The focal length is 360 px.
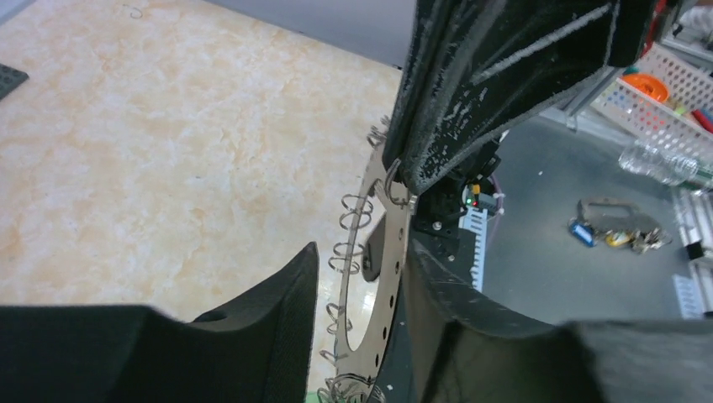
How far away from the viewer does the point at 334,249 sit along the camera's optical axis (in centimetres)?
50.4

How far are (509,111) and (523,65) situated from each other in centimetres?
1.5

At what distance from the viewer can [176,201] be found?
0.491m

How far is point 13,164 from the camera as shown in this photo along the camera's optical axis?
46.9 cm

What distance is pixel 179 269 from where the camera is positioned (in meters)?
0.450

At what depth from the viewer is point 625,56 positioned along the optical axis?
11.6 cm

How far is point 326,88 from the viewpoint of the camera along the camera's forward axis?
657 mm

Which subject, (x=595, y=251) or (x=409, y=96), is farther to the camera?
(x=595, y=251)

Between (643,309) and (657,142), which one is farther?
(657,142)

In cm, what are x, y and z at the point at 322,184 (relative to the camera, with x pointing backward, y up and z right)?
(-55.5, 2.6, -6.1)

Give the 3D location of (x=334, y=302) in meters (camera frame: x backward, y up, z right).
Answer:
(-0.468, -0.130, -0.036)

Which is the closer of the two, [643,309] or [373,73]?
[643,309]

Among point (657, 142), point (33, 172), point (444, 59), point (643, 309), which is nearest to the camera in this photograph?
point (444, 59)

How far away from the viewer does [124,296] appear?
16.56 inches

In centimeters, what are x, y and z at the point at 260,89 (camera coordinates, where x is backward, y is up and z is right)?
(-62.3, 19.3, -17.6)

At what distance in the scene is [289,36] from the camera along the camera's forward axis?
2.324ft

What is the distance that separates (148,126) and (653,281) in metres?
0.840

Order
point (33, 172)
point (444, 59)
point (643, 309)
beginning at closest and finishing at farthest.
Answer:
point (444, 59)
point (33, 172)
point (643, 309)

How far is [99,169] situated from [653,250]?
34.96 inches

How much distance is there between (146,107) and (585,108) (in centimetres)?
85.7

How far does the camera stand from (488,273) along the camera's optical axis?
1.757 ft

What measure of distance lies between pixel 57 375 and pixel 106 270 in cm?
49.1

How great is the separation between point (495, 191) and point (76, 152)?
63.4 centimetres
